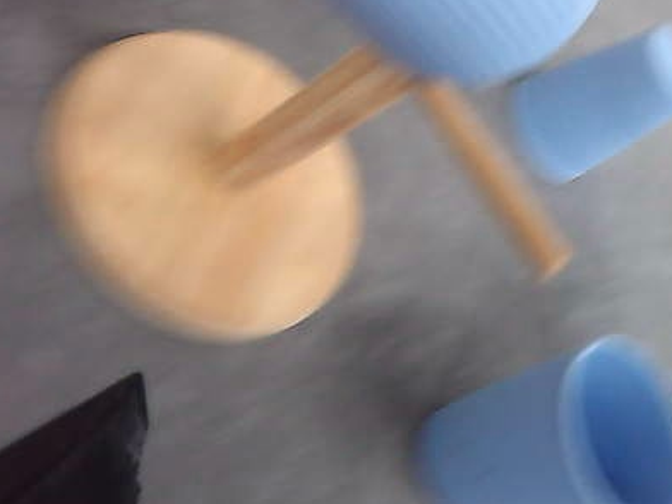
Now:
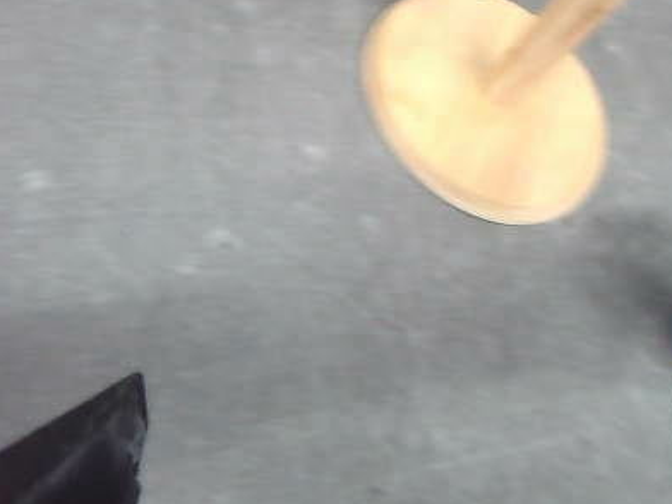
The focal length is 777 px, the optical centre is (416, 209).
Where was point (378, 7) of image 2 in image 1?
[70, 54]
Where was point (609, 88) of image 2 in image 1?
[363, 156]
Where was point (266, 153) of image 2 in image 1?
out of view
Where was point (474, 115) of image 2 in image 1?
[195, 206]
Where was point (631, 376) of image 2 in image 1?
out of view
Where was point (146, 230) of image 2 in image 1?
out of view
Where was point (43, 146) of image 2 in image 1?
out of view
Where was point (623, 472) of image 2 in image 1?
out of view
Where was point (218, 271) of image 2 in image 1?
out of view
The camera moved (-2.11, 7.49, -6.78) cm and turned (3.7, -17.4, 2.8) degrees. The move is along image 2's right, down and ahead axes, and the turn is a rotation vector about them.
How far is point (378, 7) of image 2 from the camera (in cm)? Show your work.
Match in image 1: (70, 54)
Lens distortion: small
Without the rotation = (70, 54) rotated by (-3.7, 17.4, -2.8) degrees = (323, 126)
Disparity in y = 126 − 7 = 119 px
Pixels from centre = 126 − 209 = -83 px
Depth = (focal length × move down − pixels from centre × move ahead) / disparity = (777 × 7.49 − (-83) × (-6.78)) / 119 = (5819.73 − 562.74) / 119 = 5256.99 / 119 = 44.2 cm
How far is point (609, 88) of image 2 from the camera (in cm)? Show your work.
Match in image 1: (363, 156)
Lens distortion: small
Without the rotation = (363, 156) rotated by (-3.7, 17.4, -2.8) degrees = (601, 203)
Disparity in y = 203 − 88 = 115 px
Pixels from centre = 203 − 209 = -6 px
Depth = (focal length × move down − pixels from centre × move ahead) / disparity = (777 × 7.49 − (-6) × (-6.78)) / 115 = (5819.73 − 40.68) / 115 = 5779.05 / 115 = 50.3 cm
